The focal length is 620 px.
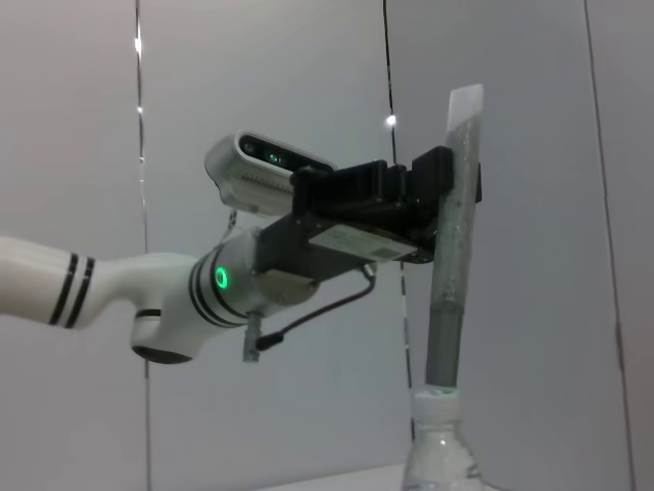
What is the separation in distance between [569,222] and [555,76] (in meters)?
0.172

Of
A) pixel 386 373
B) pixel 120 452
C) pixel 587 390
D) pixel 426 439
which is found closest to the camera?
pixel 426 439

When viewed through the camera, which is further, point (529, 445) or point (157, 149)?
point (157, 149)

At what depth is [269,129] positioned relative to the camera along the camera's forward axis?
962mm

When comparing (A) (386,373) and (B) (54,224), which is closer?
(B) (54,224)

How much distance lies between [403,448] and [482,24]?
641mm

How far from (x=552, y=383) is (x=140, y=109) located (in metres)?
0.662

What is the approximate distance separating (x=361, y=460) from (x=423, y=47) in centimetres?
64.4

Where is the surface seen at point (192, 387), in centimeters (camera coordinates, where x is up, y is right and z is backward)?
(-19.6, -19.7, -86.9)

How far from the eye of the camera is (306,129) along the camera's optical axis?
0.985 metres

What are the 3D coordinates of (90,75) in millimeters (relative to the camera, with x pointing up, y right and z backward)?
(240, -340, -873)

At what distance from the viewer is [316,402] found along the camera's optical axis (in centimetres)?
93.4

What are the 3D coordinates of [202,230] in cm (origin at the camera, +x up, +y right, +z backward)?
(2.4, -19.1, -90.1)

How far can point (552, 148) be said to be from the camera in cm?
72.8

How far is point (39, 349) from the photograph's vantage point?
803 millimetres

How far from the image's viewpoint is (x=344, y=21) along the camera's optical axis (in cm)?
103.8

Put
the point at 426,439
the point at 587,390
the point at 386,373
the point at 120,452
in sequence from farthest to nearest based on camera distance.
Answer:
1. the point at 386,373
2. the point at 120,452
3. the point at 587,390
4. the point at 426,439

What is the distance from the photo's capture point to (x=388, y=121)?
1044 mm

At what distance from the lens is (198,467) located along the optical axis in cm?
85.8

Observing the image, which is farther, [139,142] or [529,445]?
[139,142]

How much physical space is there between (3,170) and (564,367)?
0.740 m

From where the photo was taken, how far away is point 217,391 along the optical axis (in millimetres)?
880

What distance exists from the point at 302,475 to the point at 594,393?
43.8cm
